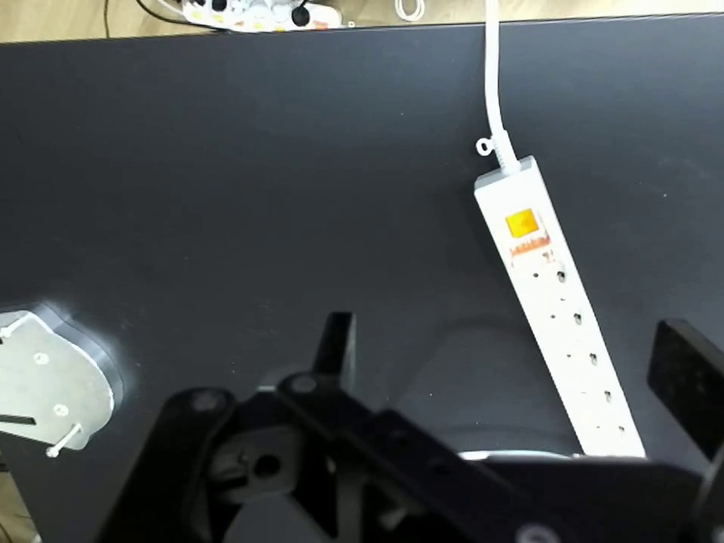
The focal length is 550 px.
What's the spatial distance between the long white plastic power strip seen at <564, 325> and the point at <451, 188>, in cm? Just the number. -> 15.0
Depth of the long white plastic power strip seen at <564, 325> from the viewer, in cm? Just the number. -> 45.4
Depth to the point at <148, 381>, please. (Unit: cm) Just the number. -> 63.9
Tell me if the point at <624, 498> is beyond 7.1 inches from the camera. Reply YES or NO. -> NO
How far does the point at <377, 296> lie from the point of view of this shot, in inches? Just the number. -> 20.5
